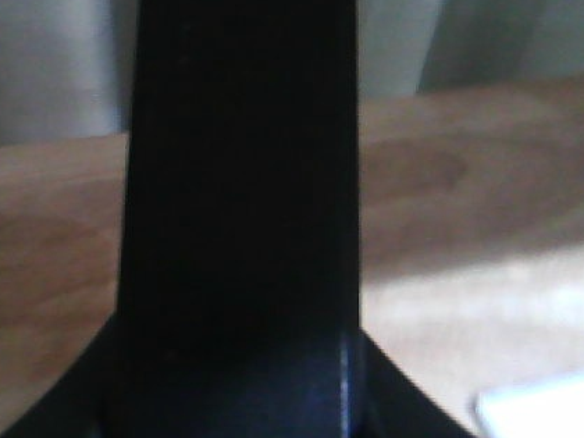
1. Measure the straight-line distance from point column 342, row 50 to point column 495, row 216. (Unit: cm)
20.3 cm.
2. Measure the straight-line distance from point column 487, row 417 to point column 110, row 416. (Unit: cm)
17.5 cm.
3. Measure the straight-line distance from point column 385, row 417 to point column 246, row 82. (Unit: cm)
4.6 cm.
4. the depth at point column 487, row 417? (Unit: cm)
22.8 cm.
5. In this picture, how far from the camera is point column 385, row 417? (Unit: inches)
3.2 in.
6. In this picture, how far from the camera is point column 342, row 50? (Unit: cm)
9.6 cm.
